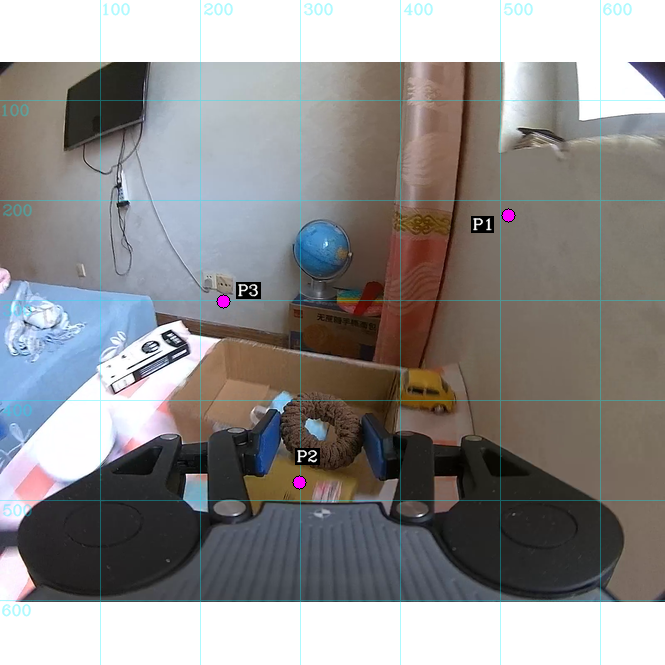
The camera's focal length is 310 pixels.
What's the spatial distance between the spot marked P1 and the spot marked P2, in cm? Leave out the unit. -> 41.2
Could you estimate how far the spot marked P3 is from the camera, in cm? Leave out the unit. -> 142.6
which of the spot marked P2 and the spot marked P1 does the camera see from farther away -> spot marked P1
